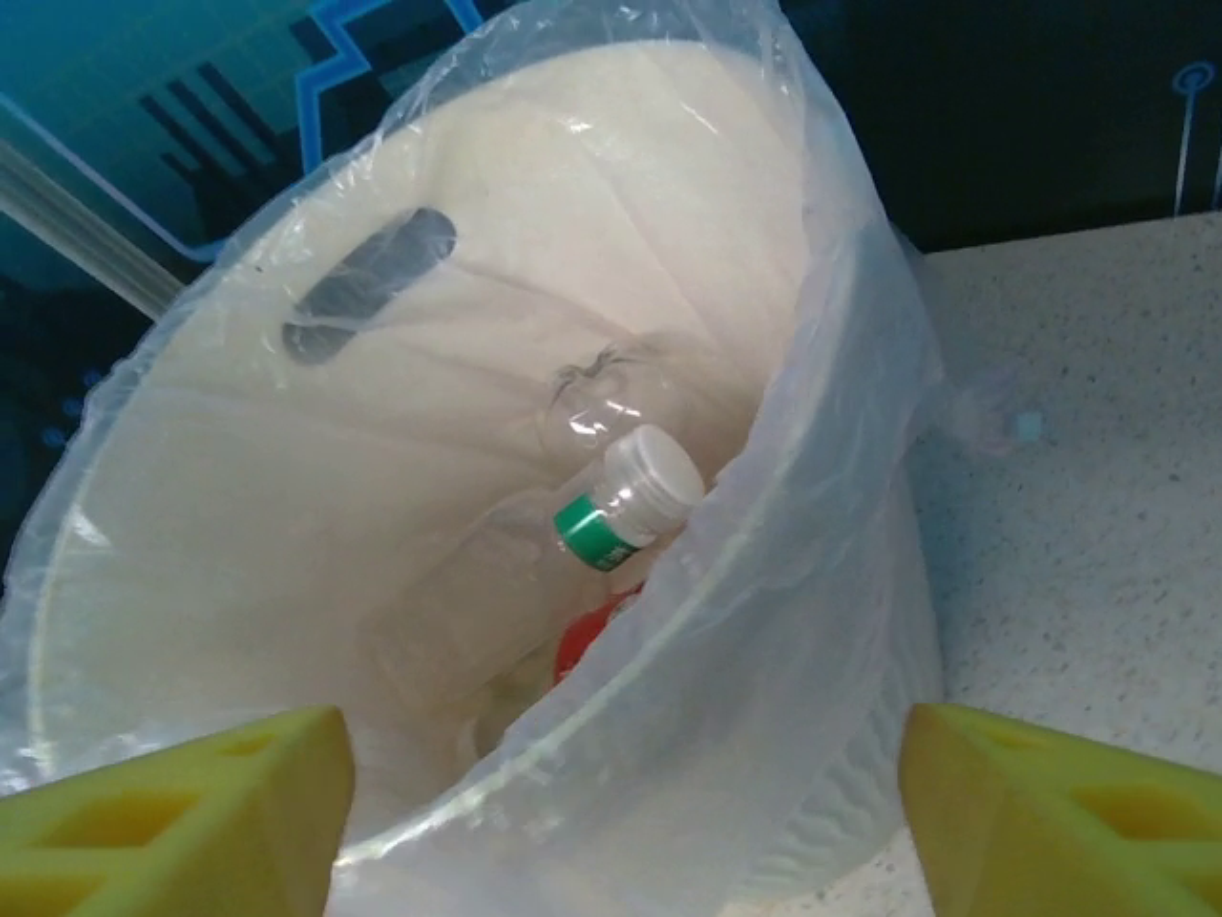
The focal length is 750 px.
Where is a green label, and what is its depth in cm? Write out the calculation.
Location: (587, 535)
Opposite edges: (565, 508), (617, 564)
Span in pixels = √((617 − 565)² + (564 − 508)²) = 76 px
Actual span ≈ 3.0 cm
Distance = focal length × actual span / span in pixels = 750 × 3.0 / 76 = 29.6 cm
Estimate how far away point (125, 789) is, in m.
0.07
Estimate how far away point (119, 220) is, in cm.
76.4
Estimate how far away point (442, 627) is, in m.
0.34
